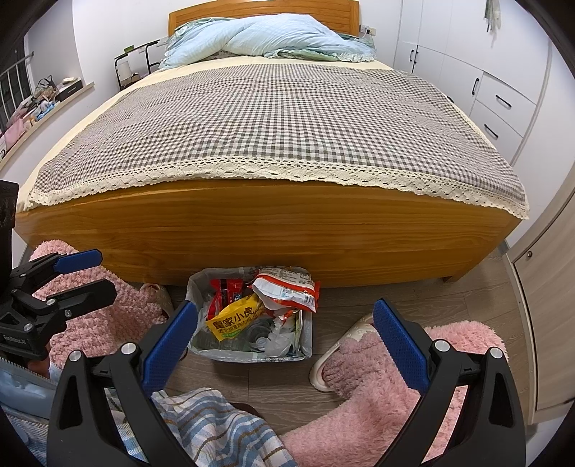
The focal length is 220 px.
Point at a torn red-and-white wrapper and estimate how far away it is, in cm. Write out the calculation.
Pixel: (288, 287)
Edge pixels: (284, 307), (286, 269)
Size in pixels = sqrt((286 - 284)^2 + (307 - 269)^2) = 38 px
Real size ≈ 7.8 cm
Depth = focal length * real size / size in pixels = 220 * 7.8 / 38 = 45.2 cm
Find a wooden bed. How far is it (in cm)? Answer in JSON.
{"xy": [273, 230], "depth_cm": 37.5}
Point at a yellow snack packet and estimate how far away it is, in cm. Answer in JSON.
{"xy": [234, 320], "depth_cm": 42.8}
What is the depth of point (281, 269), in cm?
45.5
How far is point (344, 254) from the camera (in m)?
0.44
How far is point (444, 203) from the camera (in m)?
0.31
